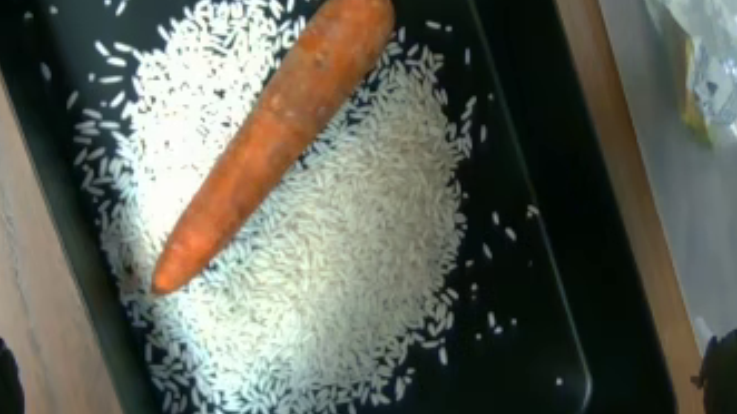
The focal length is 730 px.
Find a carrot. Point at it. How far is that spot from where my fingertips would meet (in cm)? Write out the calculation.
Where the fingertips would meet: at (349, 373), depth: about 9.5 cm
Carrot: at (335, 52), depth: about 25.1 cm
Forward = object depth - fingertip depth = 25.1 - 9.5 = 15.6 cm
Right of the fingertips: about -0.7 cm
Down from the fingertips: about -5.6 cm
Total distance = sqrt(forward^2 + right^2 + down^2) = sqrt(15.6^2 + (-0.7)^2 + (-5.6)^2) = 16.6 cm
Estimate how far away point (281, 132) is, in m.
0.25
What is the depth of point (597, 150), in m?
0.28
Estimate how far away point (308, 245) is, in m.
0.27
